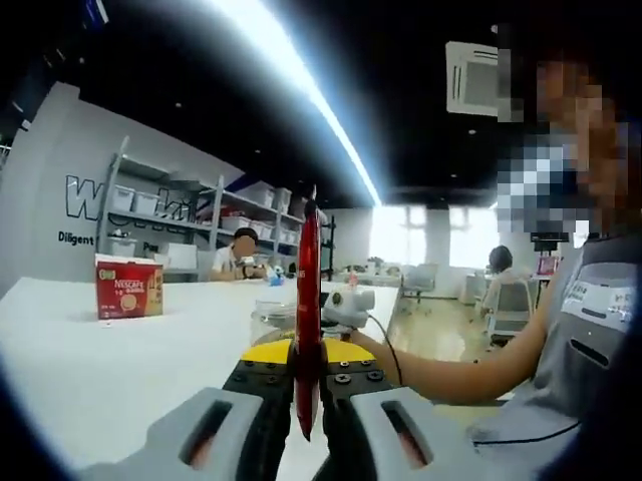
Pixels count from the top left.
the spot at pixel [380, 166] distance to camera: 3.52 meters
the spot at pixel [433, 232] distance to camera: 4.47 meters
the spot at pixel [474, 332] distance to camera: 2.12 meters
the spot at pixel [469, 142] distance to camera: 2.19 meters
the spot at pixel [326, 87] distance to camera: 1.80 meters
